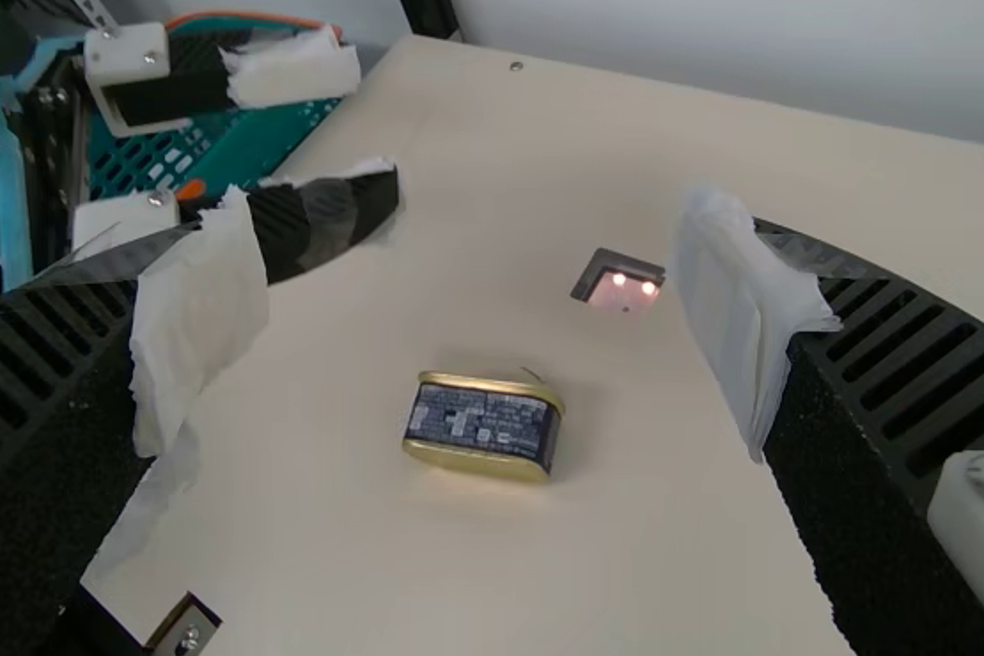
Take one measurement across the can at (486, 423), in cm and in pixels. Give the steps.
True span ≈ 9.7 cm
Endpoints: (411, 411), (556, 435)
Span in pixels = √((556 − 411)² + (435 − 411)²) = 147 px
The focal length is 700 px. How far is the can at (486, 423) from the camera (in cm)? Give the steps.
Depth = focal length × true span / span in pixels = 700 × 9.7 / 147 = 46.2 cm
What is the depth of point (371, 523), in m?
0.469
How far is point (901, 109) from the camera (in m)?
0.589
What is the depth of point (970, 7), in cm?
50.4
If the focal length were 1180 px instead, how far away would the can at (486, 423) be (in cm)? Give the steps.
Depth = focal length × true span / span in pixels = 1180 × 9.7 / 147 = 77.9 cm
